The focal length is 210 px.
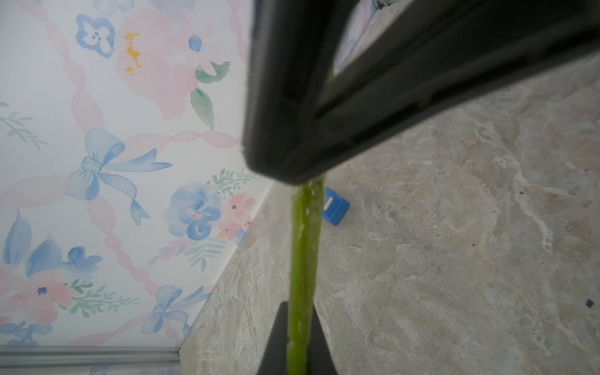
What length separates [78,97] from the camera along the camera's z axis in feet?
1.275

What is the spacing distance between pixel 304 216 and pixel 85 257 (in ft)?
2.009

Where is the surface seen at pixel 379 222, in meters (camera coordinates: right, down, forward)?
(0.141, 0.050, 0.355)

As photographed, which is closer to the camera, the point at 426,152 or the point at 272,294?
the point at 426,152

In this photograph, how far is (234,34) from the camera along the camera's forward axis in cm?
49.4

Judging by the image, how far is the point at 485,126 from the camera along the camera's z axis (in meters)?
0.305

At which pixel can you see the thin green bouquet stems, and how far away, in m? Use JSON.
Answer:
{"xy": [303, 253], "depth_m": 0.068}

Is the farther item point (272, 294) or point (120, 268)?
point (120, 268)

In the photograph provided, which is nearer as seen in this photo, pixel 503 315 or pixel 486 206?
pixel 503 315

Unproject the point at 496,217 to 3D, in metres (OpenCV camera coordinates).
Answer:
(0.245, 0.031, 0.256)

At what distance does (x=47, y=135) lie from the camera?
0.380 metres

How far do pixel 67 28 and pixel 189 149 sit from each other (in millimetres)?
261

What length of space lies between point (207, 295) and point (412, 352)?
1.857ft

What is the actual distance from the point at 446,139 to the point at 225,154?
1.575 feet

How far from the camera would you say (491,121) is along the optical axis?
30.3 centimetres

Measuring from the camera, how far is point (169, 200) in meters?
0.514

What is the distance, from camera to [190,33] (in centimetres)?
45.1

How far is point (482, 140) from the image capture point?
301 mm
